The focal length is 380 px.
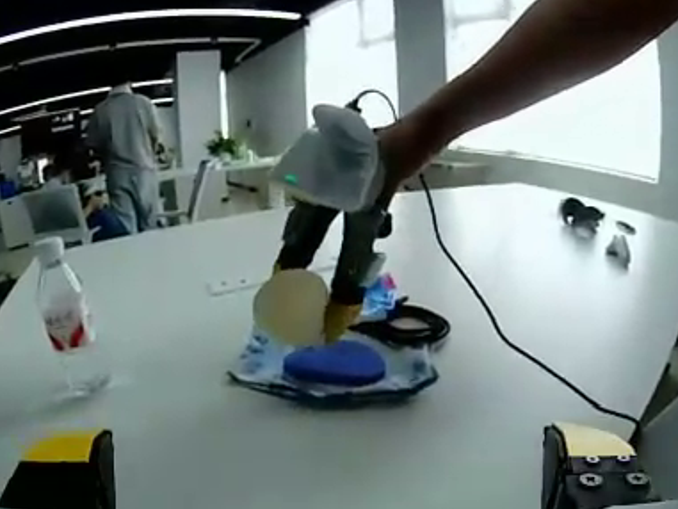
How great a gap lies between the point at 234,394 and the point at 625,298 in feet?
2.187

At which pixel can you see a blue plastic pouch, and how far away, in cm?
[335,367], 38.4 cm

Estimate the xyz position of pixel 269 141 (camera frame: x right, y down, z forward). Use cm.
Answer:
(-107.8, -179.6, 570.0)

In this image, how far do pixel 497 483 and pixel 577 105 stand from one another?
2.597 meters

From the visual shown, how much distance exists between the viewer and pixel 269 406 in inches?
13.48

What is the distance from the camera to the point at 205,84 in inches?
206.06

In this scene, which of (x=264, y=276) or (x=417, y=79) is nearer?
(x=264, y=276)

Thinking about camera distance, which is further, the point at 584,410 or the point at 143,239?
the point at 143,239

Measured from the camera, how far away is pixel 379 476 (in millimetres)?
259

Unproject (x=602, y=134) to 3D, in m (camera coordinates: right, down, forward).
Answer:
(1.718, -0.796, 1.916)

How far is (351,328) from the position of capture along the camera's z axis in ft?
1.537

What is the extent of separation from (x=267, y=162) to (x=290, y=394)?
11.458 ft

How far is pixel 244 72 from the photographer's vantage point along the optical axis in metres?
6.090

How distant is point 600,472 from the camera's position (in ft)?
0.221

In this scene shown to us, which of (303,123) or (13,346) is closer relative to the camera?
(13,346)

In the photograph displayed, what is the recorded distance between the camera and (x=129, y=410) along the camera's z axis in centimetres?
31.9

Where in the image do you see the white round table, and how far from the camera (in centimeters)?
(246, 495), 23.7 centimeters

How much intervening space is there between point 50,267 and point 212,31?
18.696ft

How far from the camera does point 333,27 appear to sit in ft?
13.004
